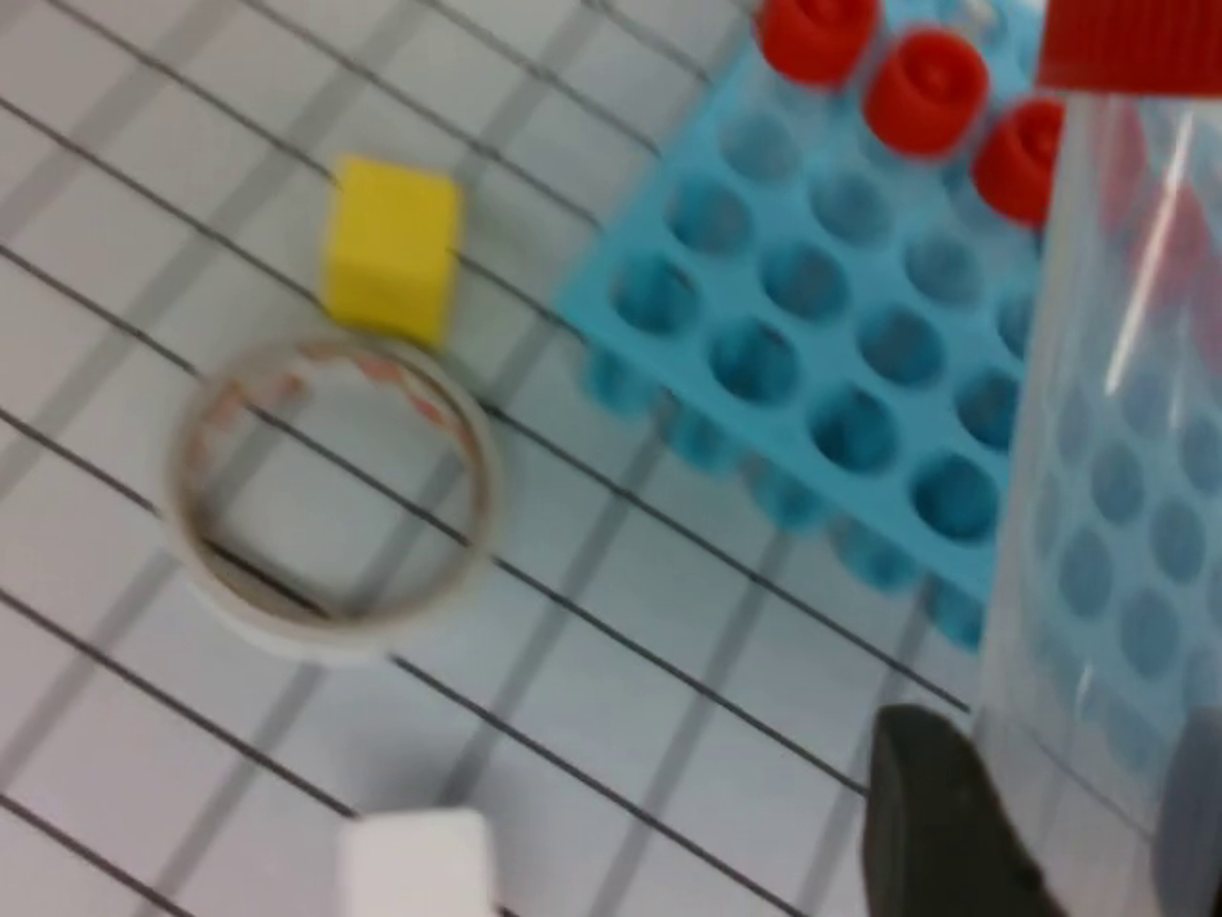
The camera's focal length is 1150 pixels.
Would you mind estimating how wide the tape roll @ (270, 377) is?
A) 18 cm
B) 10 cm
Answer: B
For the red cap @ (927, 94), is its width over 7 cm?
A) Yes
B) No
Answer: B
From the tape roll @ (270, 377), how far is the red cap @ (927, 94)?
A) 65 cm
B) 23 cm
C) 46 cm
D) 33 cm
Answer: B
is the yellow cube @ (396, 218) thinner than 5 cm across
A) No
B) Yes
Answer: B
